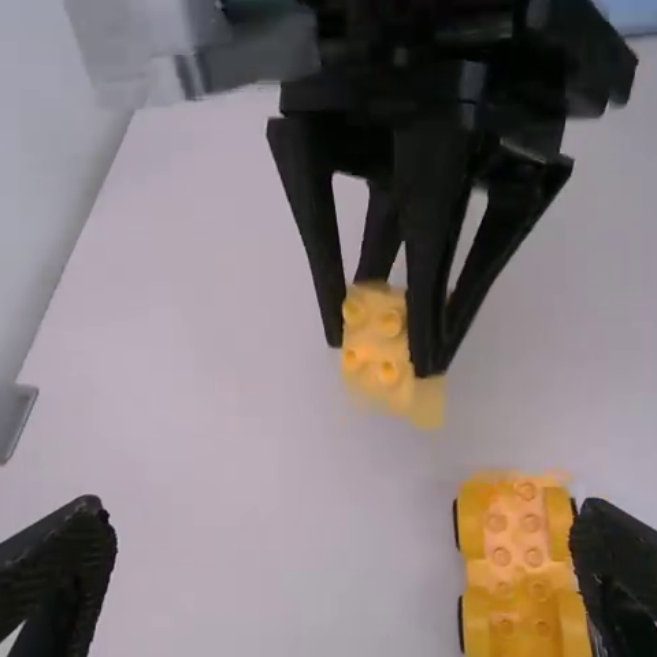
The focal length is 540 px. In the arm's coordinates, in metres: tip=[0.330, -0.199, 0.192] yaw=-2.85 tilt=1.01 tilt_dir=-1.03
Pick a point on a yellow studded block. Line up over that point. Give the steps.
Yellow studded block: at (377, 368)
Going straight down, the gripper lands at: (491, 589)
Error right in the picture ≈ -0.009 m
Error up in the picture ≈ 0.057 m
Picture right, in the arm's axes = (cos(yaw), sin(yaw)) = (cos(-2.85), sin(-2.85)) = (-0.958, -0.287)
Picture up, in the arm's axes = (-sin(yaw), cos(yaw)) = (0.287, -0.958)
Move = error right × picture right + error up × picture up = -0.009 × (-0.958, -0.287) + 0.057 × (0.287, -0.958) = (0.025, -0.052) m
New position = tip + move = (0.330, -0.199) + (0.025, -0.052) = (0.355, -0.251) m
Distance to move = √(0.025² + (-0.052)²) = 0.058 m
Lined up already (within 0.02 m)? 0.058 ≥ 0.02, so no
